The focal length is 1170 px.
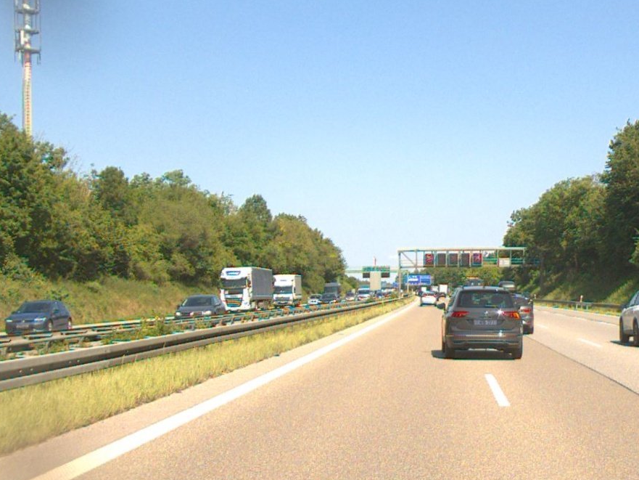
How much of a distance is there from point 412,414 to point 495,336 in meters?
10.5

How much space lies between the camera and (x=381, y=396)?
16.9m

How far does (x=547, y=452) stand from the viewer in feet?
36.3

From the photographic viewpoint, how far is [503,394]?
56.7 feet

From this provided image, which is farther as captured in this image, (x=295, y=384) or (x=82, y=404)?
(x=295, y=384)

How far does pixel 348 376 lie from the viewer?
20787 millimetres

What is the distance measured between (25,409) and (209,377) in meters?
7.92

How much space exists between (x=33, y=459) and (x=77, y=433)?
75.3 inches

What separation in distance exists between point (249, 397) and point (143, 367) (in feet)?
5.05

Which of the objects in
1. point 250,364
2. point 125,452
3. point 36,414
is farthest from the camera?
point 250,364

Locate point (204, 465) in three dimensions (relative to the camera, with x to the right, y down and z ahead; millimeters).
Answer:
(-980, 1862, 10254)

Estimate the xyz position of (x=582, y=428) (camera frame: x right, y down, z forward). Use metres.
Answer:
(2.95, 2.02, 12.92)

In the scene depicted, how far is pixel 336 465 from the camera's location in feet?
33.7

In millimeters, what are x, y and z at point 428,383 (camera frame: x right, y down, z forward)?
(1794, 2253, 19271)

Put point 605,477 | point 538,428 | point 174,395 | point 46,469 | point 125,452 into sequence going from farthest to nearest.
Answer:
1. point 174,395
2. point 538,428
3. point 125,452
4. point 46,469
5. point 605,477

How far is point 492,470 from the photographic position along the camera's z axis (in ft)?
32.3

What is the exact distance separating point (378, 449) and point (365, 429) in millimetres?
1673

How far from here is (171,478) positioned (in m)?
9.49

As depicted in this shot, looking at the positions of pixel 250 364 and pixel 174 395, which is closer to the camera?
pixel 174 395

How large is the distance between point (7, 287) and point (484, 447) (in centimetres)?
7242

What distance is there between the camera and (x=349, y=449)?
1133cm

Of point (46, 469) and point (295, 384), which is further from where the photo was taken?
point (295, 384)

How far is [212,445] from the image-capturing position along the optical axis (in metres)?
11.5
